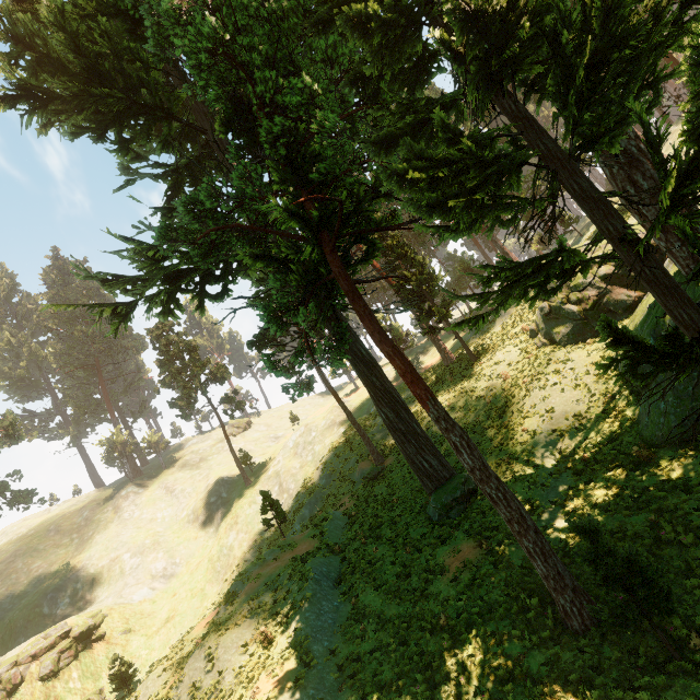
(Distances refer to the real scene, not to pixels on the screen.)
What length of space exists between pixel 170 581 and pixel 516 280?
146 ft

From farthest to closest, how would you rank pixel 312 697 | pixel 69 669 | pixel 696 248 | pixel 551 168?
pixel 69 669, pixel 312 697, pixel 551 168, pixel 696 248

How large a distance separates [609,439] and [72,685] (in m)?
40.4

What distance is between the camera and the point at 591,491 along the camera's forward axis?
13719 mm

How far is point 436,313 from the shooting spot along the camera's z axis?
29297 mm

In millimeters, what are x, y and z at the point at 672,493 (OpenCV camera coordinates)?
(10440, 4662, 11344)

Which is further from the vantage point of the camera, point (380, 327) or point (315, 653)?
point (315, 653)

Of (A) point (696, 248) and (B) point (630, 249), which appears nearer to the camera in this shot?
(A) point (696, 248)

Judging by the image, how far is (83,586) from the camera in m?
39.4

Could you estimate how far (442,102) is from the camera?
8.97 m

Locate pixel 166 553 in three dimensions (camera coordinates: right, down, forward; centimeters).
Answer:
(-2105, 2344, 4022)

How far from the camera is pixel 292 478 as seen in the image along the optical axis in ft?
129

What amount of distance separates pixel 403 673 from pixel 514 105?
1749cm

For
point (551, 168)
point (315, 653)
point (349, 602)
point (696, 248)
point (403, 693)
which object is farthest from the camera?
point (349, 602)

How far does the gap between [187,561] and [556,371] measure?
136ft

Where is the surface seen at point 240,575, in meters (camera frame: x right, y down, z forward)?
(-6.89, 14.16, 21.94)

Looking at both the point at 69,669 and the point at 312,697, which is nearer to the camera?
the point at 312,697

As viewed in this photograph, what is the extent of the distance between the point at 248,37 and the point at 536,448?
20833 millimetres

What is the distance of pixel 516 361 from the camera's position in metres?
25.5

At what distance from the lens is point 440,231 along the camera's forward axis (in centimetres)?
902

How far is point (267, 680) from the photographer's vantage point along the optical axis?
13.5 meters

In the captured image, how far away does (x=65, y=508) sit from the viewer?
63.6 m

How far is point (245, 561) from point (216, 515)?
39.6 feet
